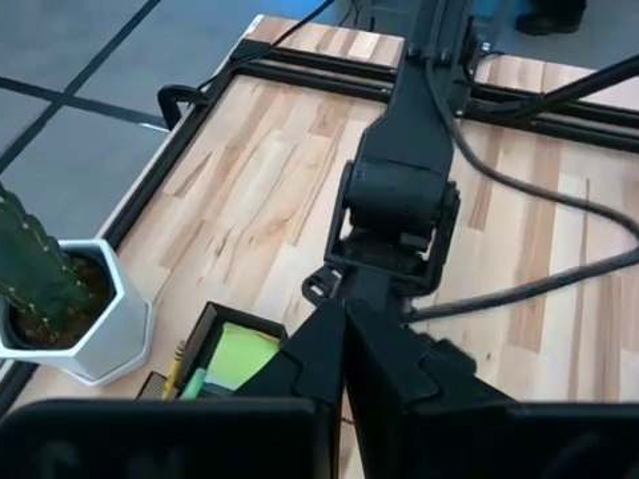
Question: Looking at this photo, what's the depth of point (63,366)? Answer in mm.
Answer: It's about 437 millimetres away.

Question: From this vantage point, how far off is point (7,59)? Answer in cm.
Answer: Around 223.8 centimetres.

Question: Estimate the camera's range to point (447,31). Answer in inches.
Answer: Around 12.2 inches.

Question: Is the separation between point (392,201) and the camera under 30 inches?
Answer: yes

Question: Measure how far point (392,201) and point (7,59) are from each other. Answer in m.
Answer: Roughly 2.766 metres in a straight line.

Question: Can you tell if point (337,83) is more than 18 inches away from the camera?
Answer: yes

